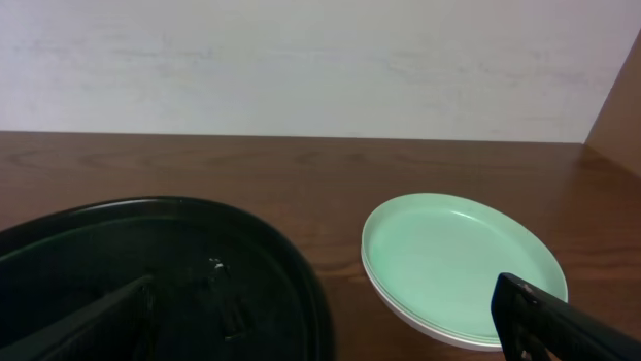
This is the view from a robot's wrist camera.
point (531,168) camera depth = 0.550 m.
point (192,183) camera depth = 0.461 m.
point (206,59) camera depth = 0.530 m.
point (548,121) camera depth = 0.625 m.
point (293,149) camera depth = 0.570 m.
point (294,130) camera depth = 0.602 m.
